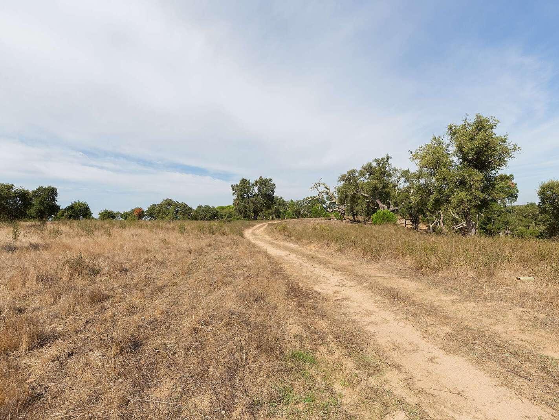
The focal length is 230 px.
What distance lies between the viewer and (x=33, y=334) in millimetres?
3683

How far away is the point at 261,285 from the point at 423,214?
3740 cm

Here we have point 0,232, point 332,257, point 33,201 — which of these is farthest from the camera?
point 33,201

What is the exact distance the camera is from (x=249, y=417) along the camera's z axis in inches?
98.0

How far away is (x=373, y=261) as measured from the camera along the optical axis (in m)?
10.7

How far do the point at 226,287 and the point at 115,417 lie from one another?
4547 millimetres

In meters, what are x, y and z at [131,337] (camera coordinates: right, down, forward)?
(-2.53, 2.18, 3.84)

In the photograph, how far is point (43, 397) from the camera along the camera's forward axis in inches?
103

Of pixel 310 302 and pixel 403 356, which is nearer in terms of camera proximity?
pixel 403 356

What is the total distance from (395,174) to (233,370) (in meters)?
42.4

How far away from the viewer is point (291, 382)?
3.08 meters

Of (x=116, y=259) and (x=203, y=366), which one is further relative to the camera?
(x=116, y=259)

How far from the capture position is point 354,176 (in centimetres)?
4055

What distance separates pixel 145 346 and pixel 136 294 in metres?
2.74

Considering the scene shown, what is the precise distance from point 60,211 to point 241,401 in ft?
215

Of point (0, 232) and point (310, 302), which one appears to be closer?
point (310, 302)

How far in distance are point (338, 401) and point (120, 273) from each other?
8166 millimetres

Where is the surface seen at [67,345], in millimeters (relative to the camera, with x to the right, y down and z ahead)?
(-3437, 2191, 3636)

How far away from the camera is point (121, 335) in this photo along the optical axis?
3842 mm

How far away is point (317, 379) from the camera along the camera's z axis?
10.4 feet

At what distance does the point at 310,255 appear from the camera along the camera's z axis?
42.8ft

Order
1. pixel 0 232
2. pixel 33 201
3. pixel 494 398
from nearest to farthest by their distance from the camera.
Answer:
pixel 494 398, pixel 0 232, pixel 33 201

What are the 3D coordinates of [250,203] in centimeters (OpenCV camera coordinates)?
(-775, -150, 6018)
